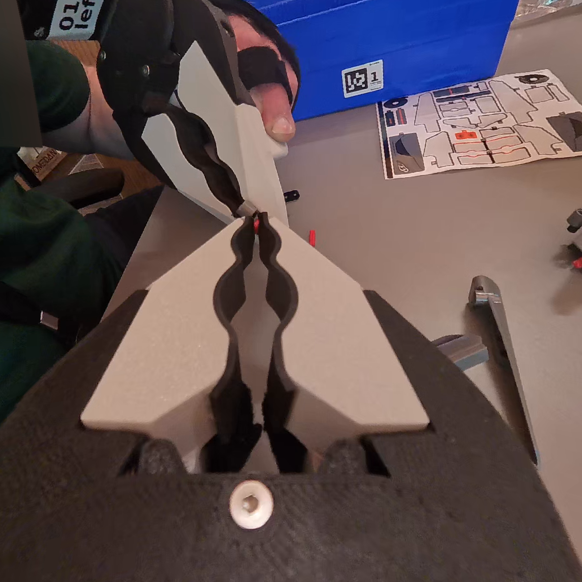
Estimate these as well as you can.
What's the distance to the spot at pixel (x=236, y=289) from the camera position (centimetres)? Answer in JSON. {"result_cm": 10.2}
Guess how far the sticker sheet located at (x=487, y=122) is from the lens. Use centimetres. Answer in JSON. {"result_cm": 32.5}
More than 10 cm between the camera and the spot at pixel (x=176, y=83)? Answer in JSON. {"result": true}
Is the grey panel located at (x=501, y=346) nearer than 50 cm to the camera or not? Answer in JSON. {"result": true}
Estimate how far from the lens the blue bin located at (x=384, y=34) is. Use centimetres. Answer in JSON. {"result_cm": 32.6}
